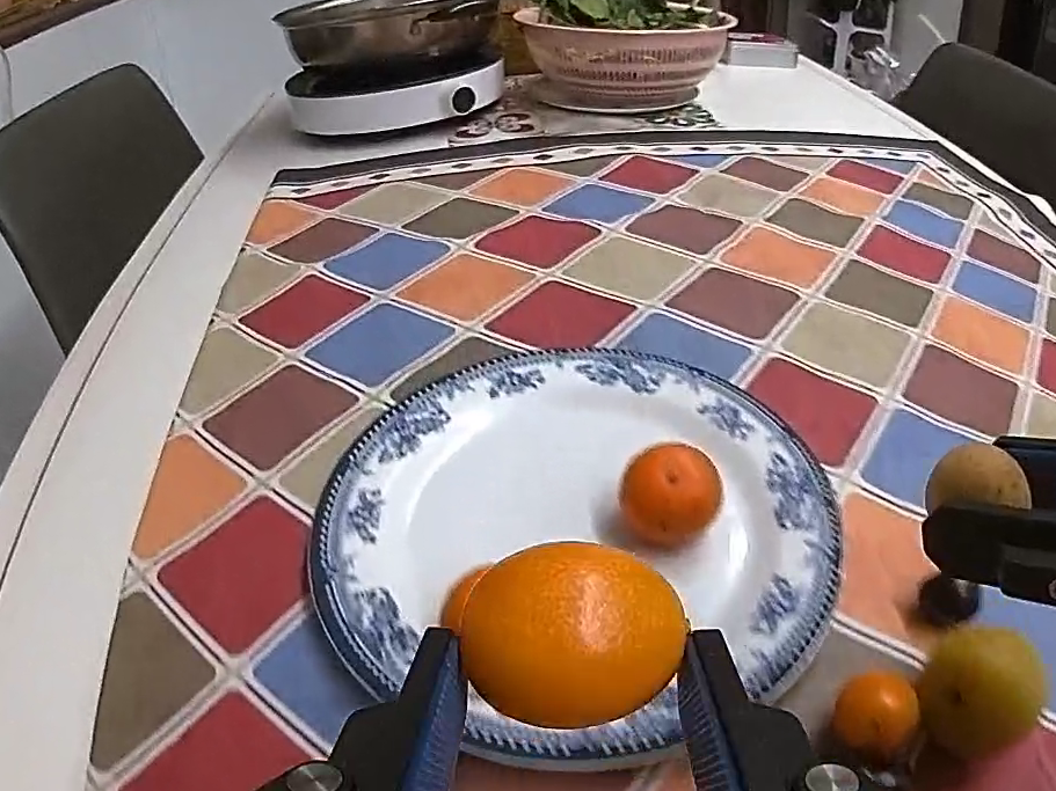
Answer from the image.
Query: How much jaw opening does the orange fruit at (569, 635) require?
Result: ~3.4 centimeters
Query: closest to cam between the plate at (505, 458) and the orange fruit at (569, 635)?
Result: the orange fruit
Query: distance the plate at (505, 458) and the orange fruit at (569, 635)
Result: ~22.8 centimeters
